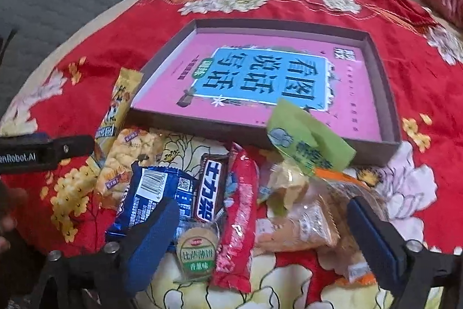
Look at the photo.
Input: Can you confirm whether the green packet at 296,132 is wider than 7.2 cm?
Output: No
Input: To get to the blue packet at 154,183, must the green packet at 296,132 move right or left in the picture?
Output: Left
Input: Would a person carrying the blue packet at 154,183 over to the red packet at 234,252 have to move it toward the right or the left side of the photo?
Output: Right
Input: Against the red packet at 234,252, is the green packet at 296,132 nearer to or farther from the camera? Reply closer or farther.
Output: Farther
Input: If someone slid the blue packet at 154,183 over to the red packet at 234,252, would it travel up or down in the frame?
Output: Down
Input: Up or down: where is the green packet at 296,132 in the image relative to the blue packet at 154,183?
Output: Up
